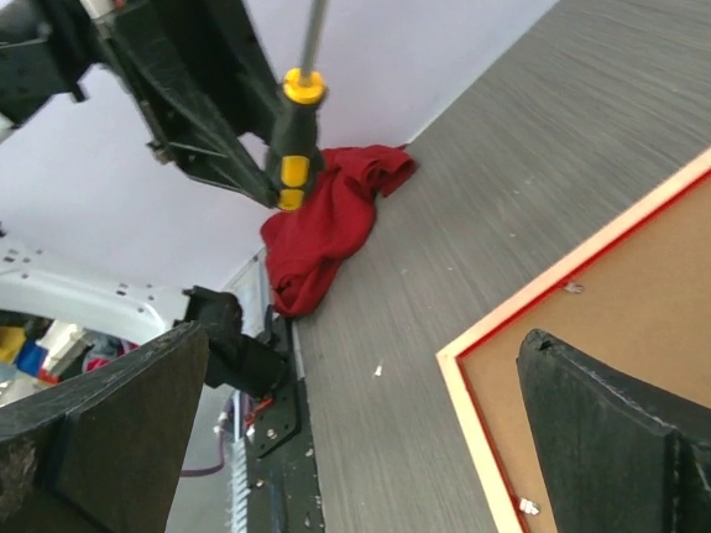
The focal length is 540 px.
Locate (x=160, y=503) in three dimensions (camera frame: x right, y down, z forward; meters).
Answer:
(-0.044, 0.053, 0.119)

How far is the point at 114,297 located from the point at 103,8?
33.5 cm

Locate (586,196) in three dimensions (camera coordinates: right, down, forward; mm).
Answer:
(205, -62, 468)

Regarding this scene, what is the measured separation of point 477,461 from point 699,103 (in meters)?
0.343

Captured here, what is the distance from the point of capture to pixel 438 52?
776 mm

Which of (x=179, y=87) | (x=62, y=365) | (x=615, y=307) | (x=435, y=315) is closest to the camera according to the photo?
(x=179, y=87)

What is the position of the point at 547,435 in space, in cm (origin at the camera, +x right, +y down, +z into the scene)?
(4.5, 4.0, 12.4)

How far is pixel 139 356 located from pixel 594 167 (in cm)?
46.2

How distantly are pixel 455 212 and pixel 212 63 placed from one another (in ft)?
1.135

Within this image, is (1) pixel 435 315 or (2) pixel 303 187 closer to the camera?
(2) pixel 303 187

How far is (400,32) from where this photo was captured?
2.467 ft

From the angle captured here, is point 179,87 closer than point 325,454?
Yes

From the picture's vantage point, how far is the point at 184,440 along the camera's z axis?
0.135m

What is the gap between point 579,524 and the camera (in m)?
0.105

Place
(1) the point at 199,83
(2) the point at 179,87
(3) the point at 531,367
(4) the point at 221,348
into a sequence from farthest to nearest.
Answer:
(4) the point at 221,348 → (1) the point at 199,83 → (2) the point at 179,87 → (3) the point at 531,367

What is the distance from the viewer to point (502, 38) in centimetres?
72.7

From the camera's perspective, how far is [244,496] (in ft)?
1.917

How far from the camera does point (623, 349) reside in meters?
0.358

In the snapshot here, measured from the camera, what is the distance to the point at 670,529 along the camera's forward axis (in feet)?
0.238

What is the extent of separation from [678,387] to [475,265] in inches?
9.21

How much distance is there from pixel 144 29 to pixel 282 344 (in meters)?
0.470

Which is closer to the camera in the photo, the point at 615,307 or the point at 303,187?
the point at 303,187

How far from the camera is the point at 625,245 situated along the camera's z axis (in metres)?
0.400
